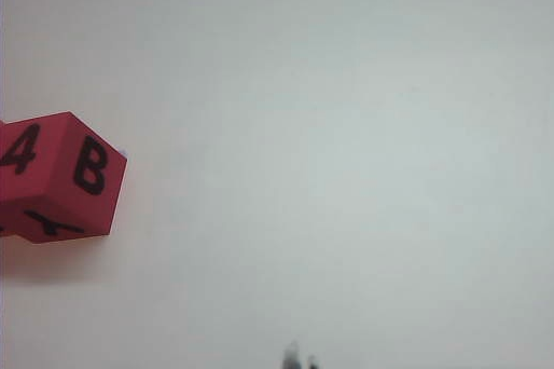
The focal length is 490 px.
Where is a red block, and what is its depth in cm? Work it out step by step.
Location: (60, 174)
Edges: (61, 113), (61, 238)
Apparent size = 238 - 113 = 125 px
Physical size ≈ 7.1 cm
Distance from the camera = focal length × physical size / apparent size = 490 × 7.1 / 125 = 27.8 cm
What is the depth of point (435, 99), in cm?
27.8
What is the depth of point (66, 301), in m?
0.269
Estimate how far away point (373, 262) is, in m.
0.239
